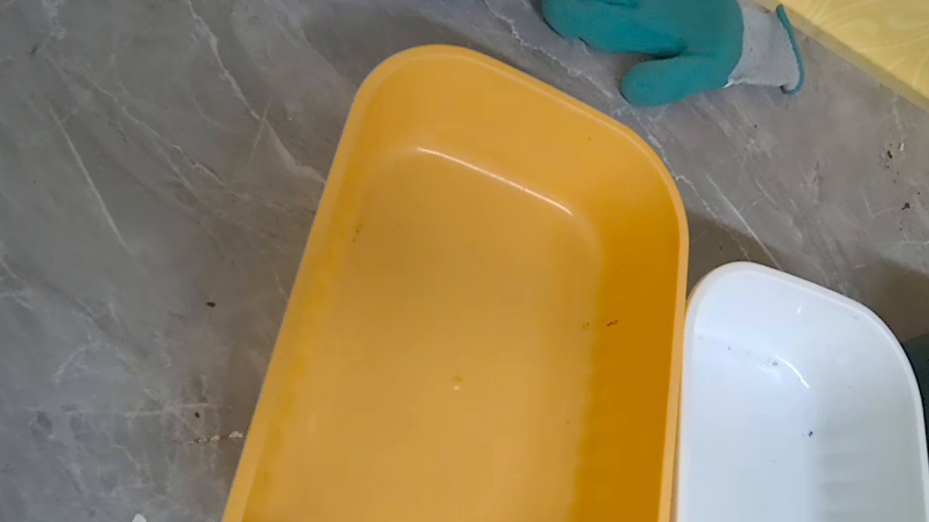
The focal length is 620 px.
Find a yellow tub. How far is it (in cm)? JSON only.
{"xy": [446, 518], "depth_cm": 27.5}
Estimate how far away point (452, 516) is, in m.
0.276
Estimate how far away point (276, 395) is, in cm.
20.1
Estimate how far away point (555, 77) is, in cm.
37.2
